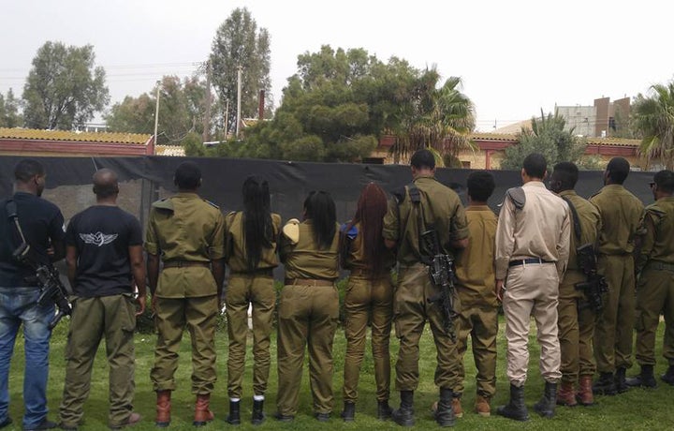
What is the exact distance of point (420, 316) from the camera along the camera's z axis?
518 cm

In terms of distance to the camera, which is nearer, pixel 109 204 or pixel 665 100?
pixel 109 204

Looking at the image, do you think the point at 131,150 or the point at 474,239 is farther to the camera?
the point at 131,150

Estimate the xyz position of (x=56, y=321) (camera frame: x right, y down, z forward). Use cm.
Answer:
(-208, 79, 492)

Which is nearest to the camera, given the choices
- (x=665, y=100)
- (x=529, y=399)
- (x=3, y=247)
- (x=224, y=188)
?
(x=3, y=247)

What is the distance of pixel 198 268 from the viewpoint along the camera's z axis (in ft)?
16.6

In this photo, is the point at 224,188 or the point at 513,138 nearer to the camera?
the point at 224,188

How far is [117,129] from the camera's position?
68938mm

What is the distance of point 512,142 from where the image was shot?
24250 mm

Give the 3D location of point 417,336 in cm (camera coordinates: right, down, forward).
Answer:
(64, 95, 520)

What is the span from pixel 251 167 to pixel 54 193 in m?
2.36

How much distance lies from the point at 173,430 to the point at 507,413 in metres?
2.65

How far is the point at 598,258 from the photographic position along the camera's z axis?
6102 mm

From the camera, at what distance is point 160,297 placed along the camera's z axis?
5.04 m

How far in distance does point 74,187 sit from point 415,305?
4683 mm

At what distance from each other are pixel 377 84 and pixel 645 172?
11018 mm

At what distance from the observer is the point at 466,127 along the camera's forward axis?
2067 centimetres

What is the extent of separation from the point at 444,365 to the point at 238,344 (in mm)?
1612

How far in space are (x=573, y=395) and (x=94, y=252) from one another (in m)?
4.13

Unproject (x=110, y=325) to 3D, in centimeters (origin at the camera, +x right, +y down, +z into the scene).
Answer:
(-168, 82, 492)

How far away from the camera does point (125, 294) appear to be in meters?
4.98

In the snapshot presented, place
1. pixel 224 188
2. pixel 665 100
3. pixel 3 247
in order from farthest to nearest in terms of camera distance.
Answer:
1. pixel 665 100
2. pixel 224 188
3. pixel 3 247

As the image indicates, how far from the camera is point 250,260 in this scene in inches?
203
